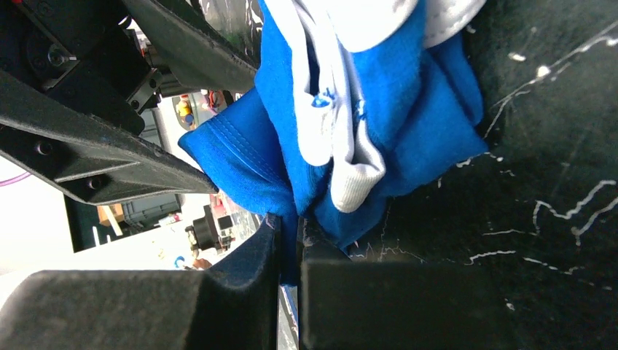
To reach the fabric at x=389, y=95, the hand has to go right.
